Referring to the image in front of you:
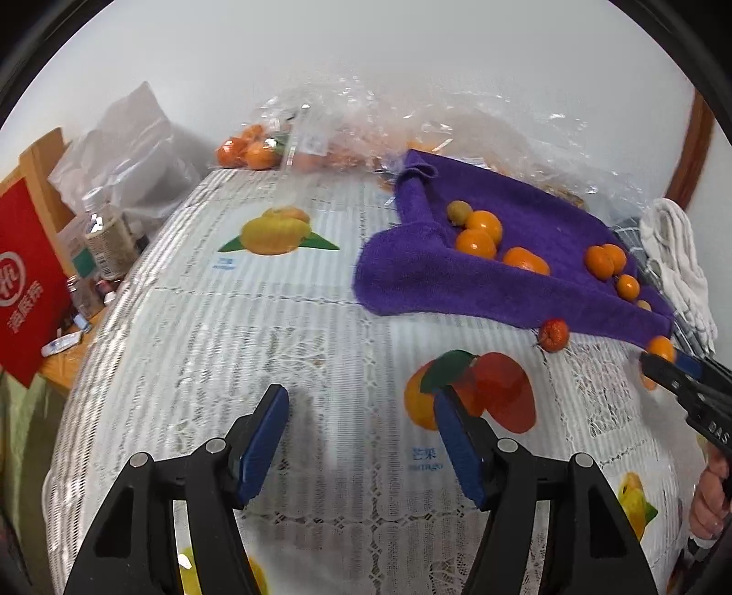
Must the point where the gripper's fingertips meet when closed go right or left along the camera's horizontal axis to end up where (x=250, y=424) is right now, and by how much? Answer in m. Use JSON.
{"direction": "left", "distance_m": 0.037}

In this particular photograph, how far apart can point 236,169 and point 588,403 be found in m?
0.41

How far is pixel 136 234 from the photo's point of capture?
282mm

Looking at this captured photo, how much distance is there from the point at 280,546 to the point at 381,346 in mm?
113

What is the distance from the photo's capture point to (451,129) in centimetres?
29.0

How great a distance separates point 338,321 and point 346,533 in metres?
0.11

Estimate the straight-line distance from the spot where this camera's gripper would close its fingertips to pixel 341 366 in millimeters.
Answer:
18

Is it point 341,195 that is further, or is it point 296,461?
point 341,195

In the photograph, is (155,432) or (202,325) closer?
(155,432)

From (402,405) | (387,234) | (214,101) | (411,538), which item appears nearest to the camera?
(411,538)

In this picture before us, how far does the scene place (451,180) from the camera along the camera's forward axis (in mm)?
290

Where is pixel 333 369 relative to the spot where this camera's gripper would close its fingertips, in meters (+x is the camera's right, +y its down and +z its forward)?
(-0.014, -0.009, 0.009)

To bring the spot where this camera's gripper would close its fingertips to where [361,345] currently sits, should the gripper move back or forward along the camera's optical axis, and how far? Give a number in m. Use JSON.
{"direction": "forward", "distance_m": 0.020}

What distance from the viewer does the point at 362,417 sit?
12.5cm

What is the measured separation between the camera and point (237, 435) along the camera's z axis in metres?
0.08

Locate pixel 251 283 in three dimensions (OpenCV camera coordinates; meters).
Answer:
(-0.070, -0.021, 0.168)

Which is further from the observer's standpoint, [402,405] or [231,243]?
[231,243]

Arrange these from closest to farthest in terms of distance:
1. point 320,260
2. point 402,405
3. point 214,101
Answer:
point 402,405 → point 320,260 → point 214,101

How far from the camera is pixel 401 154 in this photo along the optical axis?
26.7cm

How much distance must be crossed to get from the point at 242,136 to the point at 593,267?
440mm

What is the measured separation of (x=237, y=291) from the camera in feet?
0.53

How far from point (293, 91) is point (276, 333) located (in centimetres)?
29.5

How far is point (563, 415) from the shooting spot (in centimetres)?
13.5

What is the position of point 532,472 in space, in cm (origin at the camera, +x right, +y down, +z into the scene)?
(4.8, 4.3, 6.0)

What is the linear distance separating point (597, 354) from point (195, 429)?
28.0cm

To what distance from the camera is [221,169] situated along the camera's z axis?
278 mm

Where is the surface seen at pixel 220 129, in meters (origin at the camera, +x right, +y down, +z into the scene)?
(-0.237, -0.314, 0.348)
